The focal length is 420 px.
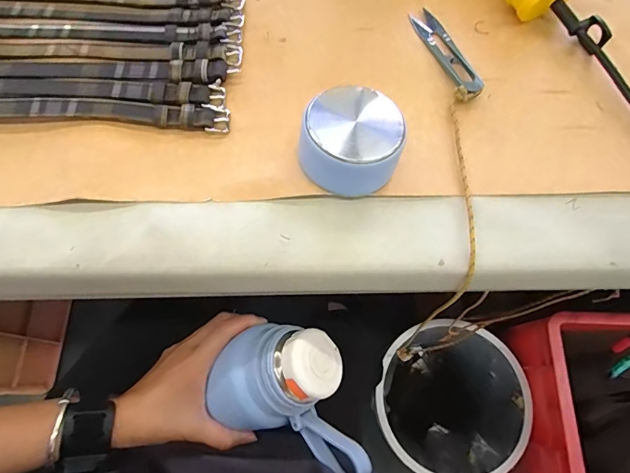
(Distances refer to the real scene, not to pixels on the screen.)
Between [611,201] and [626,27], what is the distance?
0.599ft

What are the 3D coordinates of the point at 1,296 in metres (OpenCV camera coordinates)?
(-0.239, 0.045, 0.316)

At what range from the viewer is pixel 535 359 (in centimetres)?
69.1

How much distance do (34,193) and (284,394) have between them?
0.239 m

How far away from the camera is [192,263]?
0.283 m

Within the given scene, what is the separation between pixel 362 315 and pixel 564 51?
0.483m

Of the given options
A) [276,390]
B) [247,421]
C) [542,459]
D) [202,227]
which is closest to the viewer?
[202,227]

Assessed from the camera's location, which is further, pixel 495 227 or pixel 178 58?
pixel 178 58

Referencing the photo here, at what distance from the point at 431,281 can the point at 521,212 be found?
0.084 meters

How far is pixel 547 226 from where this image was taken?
0.304m

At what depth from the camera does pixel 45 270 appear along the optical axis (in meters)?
0.280

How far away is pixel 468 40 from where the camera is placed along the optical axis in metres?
0.364

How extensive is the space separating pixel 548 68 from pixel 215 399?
1.322 ft

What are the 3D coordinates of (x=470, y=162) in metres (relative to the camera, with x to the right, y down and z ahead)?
(0.118, -0.056, 0.316)

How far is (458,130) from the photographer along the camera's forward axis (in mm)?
325

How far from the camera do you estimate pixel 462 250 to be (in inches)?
11.55

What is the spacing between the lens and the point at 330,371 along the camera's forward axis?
33.3cm

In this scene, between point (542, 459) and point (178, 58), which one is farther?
point (542, 459)

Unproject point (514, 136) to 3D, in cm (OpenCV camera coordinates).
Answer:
(15.9, -8.0, 33.0)

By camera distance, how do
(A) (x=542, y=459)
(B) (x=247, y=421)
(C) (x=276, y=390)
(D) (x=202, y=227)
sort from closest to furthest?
(D) (x=202, y=227)
(C) (x=276, y=390)
(B) (x=247, y=421)
(A) (x=542, y=459)

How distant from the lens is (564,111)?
33.9cm

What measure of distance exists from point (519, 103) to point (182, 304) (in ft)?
1.563

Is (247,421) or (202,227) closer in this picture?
(202,227)
